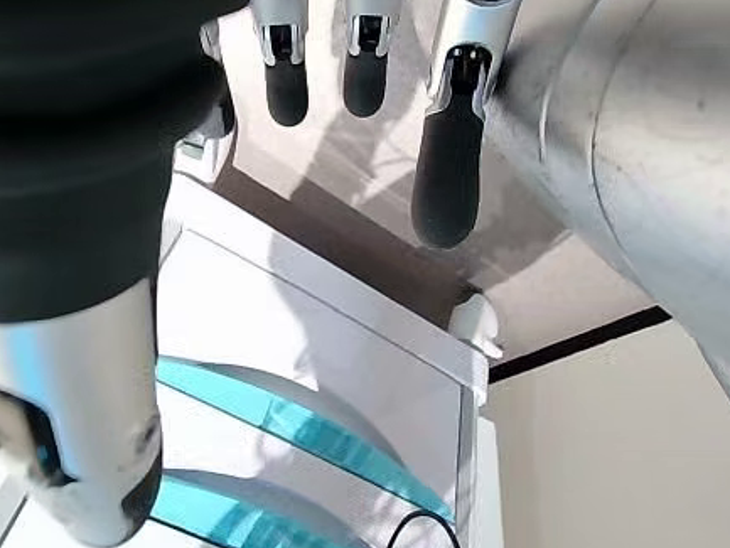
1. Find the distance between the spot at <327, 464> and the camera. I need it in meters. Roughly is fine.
The spot at <327, 464> sits about 0.63 meters away.
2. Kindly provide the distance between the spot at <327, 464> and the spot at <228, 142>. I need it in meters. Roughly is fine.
The distance is about 0.46 meters.
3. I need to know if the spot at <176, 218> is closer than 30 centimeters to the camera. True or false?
False.
